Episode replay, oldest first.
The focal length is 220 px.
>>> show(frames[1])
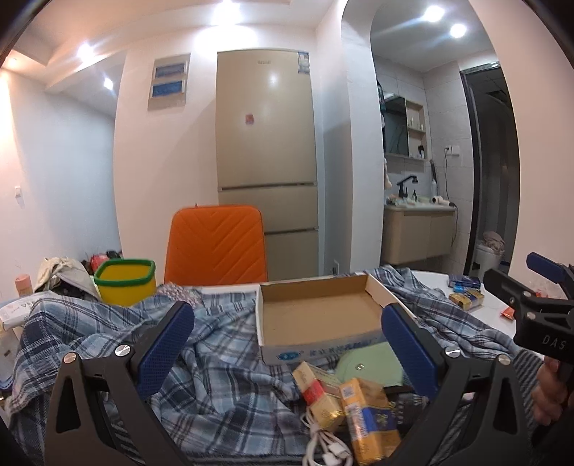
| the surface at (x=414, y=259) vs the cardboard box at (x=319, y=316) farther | surface at (x=414, y=259) |
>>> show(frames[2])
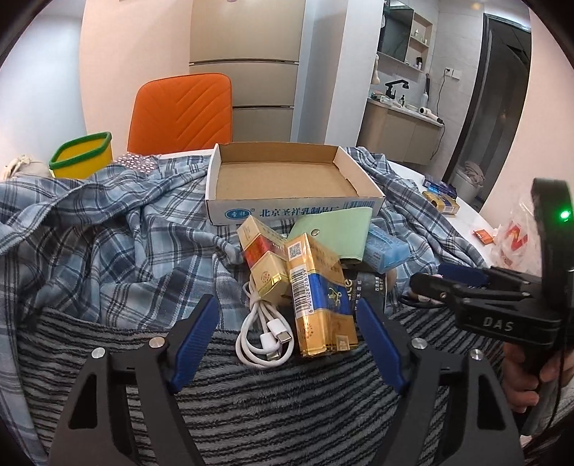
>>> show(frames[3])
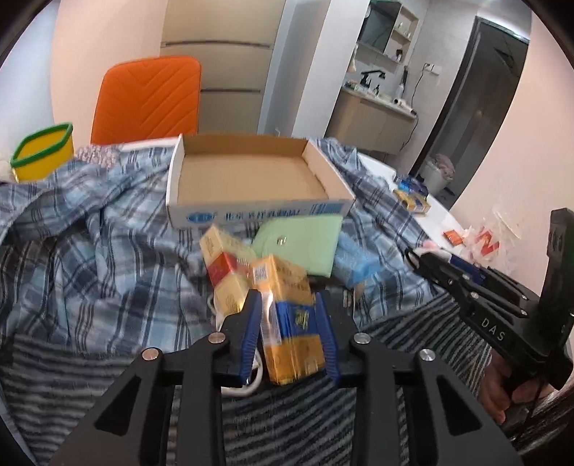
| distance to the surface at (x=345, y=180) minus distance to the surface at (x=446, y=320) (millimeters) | 190 |
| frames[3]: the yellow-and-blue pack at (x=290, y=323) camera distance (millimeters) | 131 |
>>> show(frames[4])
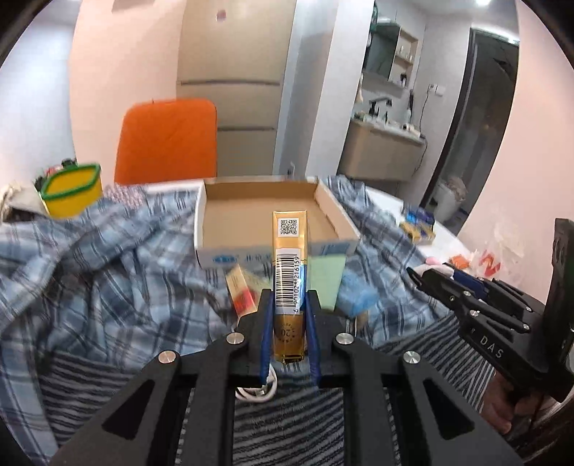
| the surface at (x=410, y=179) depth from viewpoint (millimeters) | 1743 |
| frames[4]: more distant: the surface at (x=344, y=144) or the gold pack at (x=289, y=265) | surface at (x=344, y=144) |
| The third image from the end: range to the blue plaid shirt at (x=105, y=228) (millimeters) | 207 |
